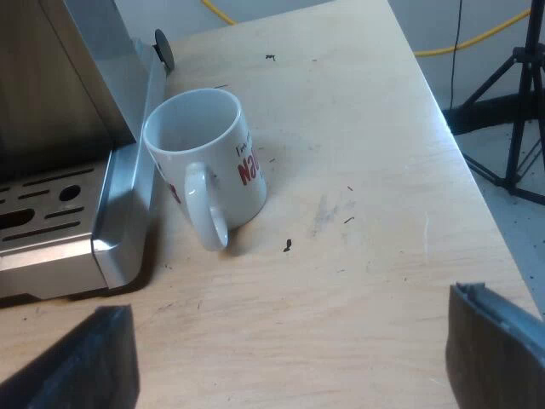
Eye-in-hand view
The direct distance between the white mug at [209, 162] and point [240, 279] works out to 9.7 cm.
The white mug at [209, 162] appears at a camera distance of 39.6 cm.
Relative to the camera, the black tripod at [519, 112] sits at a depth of 129.6 cm.
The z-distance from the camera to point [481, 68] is 129.6 cm.
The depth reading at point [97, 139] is 47.3 cm.
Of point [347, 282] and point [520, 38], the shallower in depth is point [347, 282].
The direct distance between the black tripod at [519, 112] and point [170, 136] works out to 110.6 cm.
